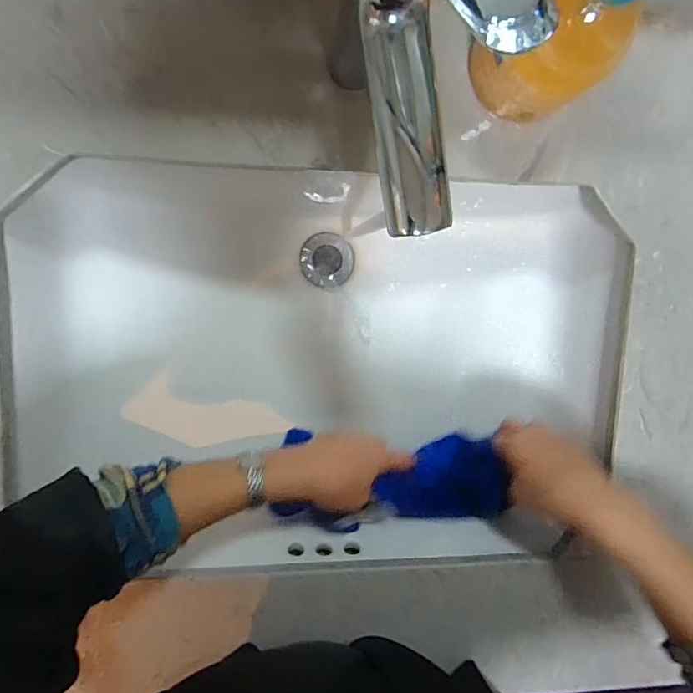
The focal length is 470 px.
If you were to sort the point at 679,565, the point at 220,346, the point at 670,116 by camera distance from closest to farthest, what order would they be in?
the point at 679,565, the point at 670,116, the point at 220,346

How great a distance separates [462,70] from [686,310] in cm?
28.6

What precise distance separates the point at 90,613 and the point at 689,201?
610 mm

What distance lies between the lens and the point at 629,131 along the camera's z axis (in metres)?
0.387

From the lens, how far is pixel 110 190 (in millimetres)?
421

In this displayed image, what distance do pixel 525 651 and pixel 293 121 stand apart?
0.511m

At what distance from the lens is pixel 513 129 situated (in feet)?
1.234

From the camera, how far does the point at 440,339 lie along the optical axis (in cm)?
53.7

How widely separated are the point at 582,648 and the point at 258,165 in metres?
0.523

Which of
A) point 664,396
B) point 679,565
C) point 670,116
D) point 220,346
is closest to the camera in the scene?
point 679,565

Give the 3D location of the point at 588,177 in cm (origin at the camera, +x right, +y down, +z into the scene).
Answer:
(20.0, -14.1, 39.0)

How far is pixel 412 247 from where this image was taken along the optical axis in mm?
531

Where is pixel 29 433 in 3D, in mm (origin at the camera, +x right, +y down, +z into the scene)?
(-271, 74, 401)

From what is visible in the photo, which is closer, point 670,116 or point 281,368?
point 670,116

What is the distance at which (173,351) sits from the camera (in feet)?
1.609

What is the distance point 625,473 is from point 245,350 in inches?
15.45

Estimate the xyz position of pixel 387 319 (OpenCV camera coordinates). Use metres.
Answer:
(0.047, -0.031, 0.544)

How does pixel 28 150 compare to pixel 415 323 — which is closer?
pixel 28 150

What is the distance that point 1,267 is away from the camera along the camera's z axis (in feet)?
1.177

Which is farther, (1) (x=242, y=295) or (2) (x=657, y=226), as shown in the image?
(1) (x=242, y=295)

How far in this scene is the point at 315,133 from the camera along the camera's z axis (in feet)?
1.181

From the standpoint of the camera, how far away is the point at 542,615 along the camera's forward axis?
0.447m

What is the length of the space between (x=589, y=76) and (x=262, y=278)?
0.346 meters
